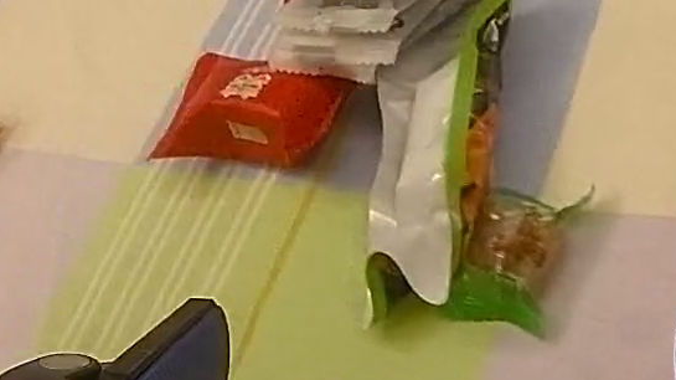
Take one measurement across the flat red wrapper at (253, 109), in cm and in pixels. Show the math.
Physical span ≈ 3.3 cm
Edge pixels: (245, 164), (262, 61)
Apparent span = √((262 - 245)² + (164 - 61)²) = 104 px
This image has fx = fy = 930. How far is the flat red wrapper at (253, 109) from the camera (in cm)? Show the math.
Distance from the camera = focal length · physical span / apparent span = 930 · 3.3 / 104 = 29.5 cm
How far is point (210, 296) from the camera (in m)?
0.269
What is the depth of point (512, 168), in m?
0.265
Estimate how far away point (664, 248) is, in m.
0.234
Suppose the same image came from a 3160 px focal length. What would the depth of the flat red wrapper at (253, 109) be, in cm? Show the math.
Distance from the camera = focal length · physical span / apparent span = 3160 · 3.3 / 104 = 100.3 cm
